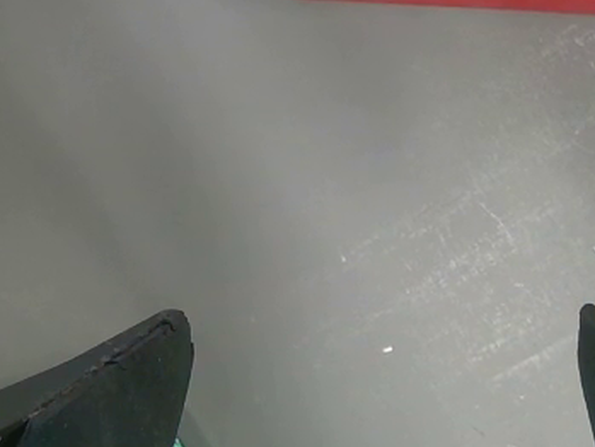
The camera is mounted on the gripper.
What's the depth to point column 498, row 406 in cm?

31.6

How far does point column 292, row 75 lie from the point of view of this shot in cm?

29.5

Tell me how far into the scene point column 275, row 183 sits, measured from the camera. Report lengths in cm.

30.5

